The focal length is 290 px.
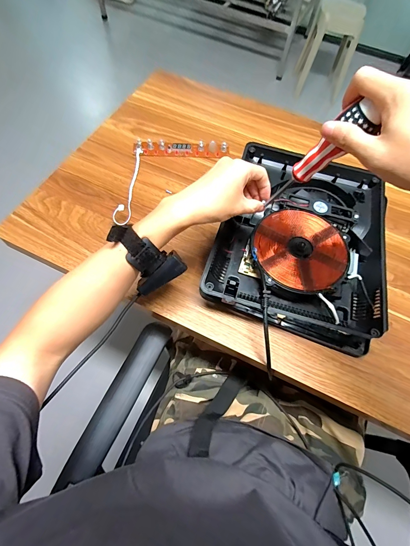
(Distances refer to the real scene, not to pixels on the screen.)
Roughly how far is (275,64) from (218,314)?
2.33m

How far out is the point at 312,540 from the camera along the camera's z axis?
352mm

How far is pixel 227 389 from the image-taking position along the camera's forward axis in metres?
0.54

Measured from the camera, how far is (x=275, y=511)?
37.3 centimetres

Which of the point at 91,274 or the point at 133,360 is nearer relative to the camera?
the point at 91,274

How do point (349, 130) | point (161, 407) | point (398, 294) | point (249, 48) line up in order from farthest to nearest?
point (249, 48) → point (161, 407) → point (398, 294) → point (349, 130)

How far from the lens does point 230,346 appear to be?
1.451 feet

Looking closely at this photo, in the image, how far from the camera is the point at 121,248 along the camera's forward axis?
33.6cm

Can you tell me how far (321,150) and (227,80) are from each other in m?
2.35

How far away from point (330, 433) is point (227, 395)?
19.8 centimetres

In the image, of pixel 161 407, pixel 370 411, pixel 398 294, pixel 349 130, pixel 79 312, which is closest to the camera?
pixel 349 130

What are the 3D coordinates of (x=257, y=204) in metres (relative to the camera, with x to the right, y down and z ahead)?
(0.073, -0.095, 0.400)

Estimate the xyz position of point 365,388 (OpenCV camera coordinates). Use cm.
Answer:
(23.5, 17.0, 42.2)

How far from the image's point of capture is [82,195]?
0.56m

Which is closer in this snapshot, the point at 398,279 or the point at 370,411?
the point at 370,411

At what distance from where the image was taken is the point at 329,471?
45.9cm

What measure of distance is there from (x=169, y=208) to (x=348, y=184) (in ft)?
1.36

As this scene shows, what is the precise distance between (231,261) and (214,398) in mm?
256

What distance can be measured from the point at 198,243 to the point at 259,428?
0.34 meters

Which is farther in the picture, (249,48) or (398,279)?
(249,48)

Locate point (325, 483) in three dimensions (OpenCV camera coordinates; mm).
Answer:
(188, 328, 447)

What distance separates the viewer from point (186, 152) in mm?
621

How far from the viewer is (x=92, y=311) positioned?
336 mm
